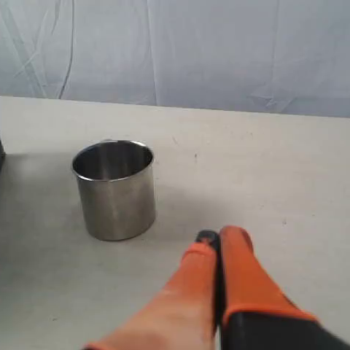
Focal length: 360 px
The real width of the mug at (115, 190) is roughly 7.7 cm.
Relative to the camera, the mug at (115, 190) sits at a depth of 35.8 cm.
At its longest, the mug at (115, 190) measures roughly 11.7 cm.
